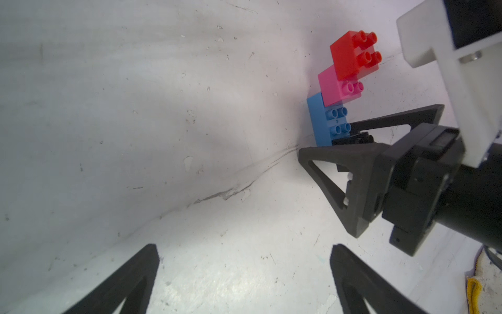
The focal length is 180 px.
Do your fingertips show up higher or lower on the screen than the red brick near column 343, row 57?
Lower
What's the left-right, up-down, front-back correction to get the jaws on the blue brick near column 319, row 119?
76 mm to the right, 35 mm up, 119 mm forward
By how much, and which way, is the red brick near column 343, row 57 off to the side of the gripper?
86 mm to the right
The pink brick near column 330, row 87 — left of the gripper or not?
No
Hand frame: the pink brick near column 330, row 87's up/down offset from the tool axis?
66 mm up
